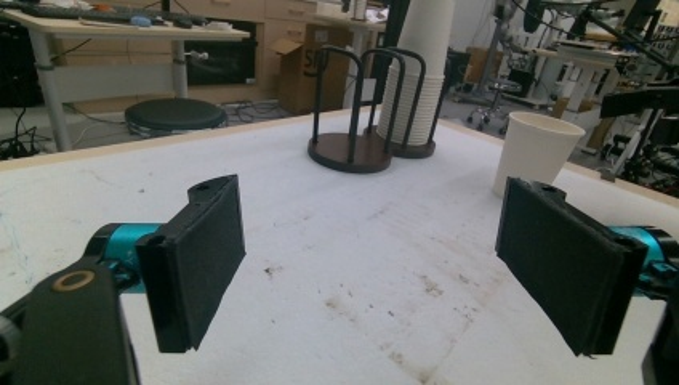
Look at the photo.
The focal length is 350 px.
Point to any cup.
(x=535, y=151)

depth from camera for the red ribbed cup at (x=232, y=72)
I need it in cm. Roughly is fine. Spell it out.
Not in view

